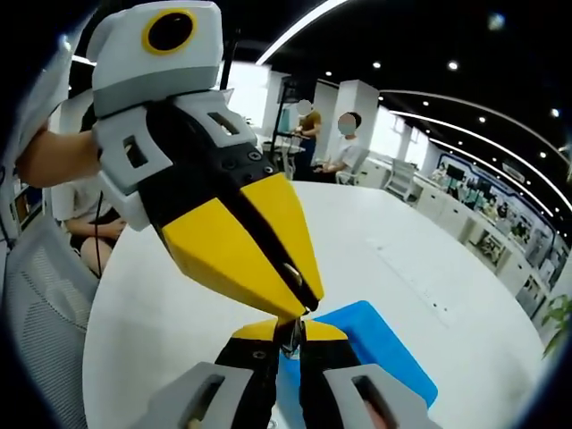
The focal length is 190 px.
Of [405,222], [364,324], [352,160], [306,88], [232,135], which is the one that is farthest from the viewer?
[352,160]

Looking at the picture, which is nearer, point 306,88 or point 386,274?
point 386,274

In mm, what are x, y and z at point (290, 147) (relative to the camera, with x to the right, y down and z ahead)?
(18, -945, 2092)

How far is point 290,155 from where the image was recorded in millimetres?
2241

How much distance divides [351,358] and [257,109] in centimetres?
457.7

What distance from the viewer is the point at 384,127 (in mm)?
4079

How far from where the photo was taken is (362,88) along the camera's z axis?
2857mm

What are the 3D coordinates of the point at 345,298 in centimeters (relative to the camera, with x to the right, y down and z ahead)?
(9.2, 11.7, 28.1)

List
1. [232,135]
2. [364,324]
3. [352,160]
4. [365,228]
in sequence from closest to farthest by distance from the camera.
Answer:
[232,135]
[364,324]
[365,228]
[352,160]

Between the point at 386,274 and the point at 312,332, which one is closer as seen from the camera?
the point at 312,332

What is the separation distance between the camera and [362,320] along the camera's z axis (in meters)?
0.212

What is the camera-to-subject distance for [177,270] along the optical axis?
0.871 ft

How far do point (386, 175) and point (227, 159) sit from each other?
3049mm

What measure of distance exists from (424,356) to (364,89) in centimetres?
426.8

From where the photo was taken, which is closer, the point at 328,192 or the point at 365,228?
the point at 365,228

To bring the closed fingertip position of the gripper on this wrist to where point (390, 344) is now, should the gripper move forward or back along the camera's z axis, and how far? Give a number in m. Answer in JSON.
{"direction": "forward", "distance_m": 0.043}

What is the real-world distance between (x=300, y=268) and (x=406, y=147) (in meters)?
6.096

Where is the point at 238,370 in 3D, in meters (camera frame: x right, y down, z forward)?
(-0.018, 0.052, 0.052)

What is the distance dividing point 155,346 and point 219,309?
4.19 inches

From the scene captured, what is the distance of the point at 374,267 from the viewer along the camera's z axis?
36.4cm

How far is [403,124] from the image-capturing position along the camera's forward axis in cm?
411.2

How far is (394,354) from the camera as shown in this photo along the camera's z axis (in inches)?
6.25

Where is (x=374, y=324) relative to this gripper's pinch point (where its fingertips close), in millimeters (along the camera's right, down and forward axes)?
(103, 59, 69)

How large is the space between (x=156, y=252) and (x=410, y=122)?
21.081 feet

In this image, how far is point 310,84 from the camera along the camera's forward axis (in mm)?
1461

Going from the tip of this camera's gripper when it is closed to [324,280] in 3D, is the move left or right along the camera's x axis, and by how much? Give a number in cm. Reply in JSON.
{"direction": "right", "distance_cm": 5.9}

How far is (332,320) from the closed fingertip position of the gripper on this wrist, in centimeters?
10.9
